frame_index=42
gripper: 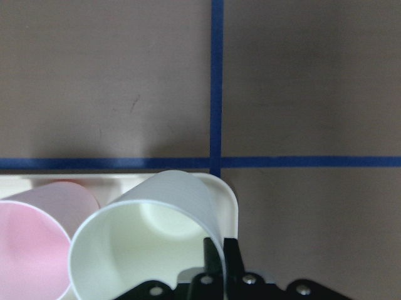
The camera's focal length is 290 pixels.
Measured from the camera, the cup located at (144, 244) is 0.212 meters away.
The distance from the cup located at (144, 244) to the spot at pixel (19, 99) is 0.161 meters.
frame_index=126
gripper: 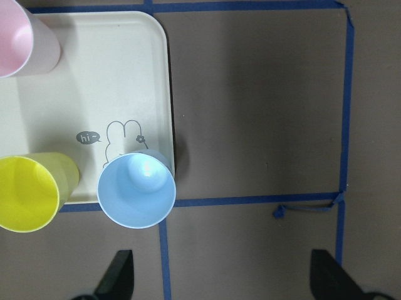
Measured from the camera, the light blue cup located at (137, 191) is 0.359 meters away.
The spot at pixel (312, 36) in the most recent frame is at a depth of 0.349 meters.
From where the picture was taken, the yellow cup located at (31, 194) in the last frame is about 0.332 meters away.
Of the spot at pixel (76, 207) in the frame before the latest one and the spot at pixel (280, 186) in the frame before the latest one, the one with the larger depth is the spot at pixel (280, 186) in the frame before the latest one.
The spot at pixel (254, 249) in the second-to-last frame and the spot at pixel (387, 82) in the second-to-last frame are 0.191 meters apart.
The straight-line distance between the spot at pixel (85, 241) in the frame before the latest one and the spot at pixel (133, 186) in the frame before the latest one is 0.098 meters.
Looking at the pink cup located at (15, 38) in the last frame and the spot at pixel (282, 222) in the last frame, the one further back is the spot at pixel (282, 222) in the last frame.
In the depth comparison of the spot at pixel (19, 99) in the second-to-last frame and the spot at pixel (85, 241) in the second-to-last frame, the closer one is the spot at pixel (85, 241) in the second-to-last frame.
